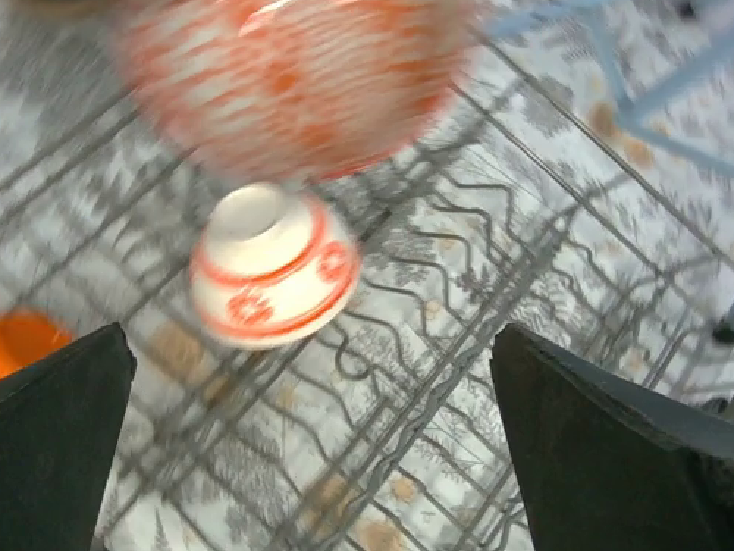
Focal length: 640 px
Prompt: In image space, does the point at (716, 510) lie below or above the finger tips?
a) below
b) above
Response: a)

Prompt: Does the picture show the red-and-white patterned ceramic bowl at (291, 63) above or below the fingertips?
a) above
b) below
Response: a)

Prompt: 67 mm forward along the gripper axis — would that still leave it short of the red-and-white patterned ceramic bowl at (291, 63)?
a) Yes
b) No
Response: a)

